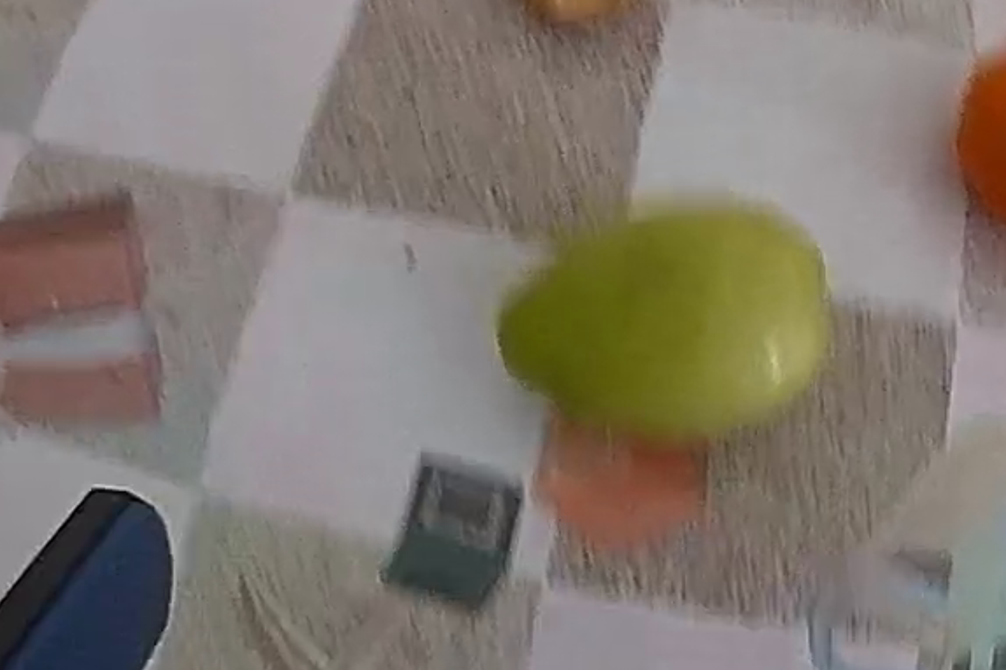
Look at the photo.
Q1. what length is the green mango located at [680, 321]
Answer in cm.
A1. End to end, the green mango located at [680, 321] spans about 5 cm.

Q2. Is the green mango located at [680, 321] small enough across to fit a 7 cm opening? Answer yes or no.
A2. Yes

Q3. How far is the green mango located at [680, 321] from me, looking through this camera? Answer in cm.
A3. Looking through the camera, the green mango located at [680, 321] is about 16 cm away.

